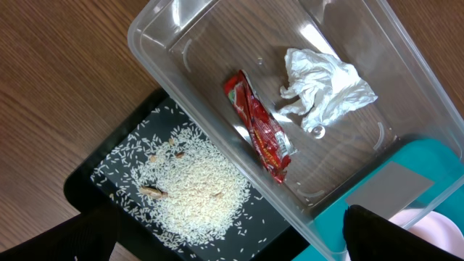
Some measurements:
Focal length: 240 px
(1) What are the camera-frame x, y, z coordinates of the red snack wrapper, in centimetres? The axes are x right, y down, z forward.
Solution: 4.7, 1.8, 28.3
(2) xyz of the white tissue relative to the camera, in centimetres, axes x right, y down, z forward.
Solution: 10.2, -4.4, 24.6
